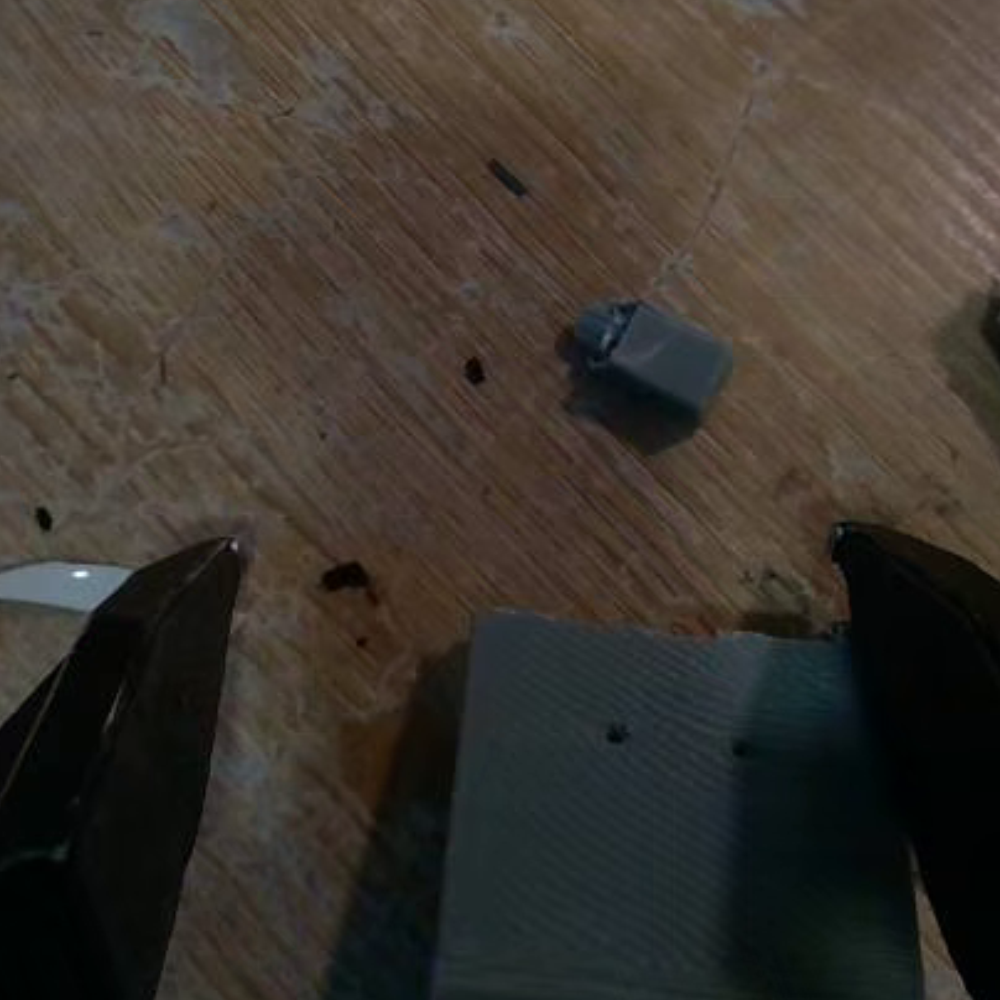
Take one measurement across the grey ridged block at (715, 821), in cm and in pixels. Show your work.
Actual size ≈ 4.1 cm
Edge pixels: (454, 821), (894, 821)
Size in the image = 894 - 454 = 440 px
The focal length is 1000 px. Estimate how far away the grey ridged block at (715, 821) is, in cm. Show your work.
Distance = focal length · actual size / size in the image = 1000 · 4.1 / 440 = 9.3 cm
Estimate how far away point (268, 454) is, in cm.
12.1
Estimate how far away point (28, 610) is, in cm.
11.4
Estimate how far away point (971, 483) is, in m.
0.124
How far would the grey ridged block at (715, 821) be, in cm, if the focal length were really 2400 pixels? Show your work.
Distance = focal length · actual size / size in the image = 2400 · 4.1 / 440 = 22.4 cm
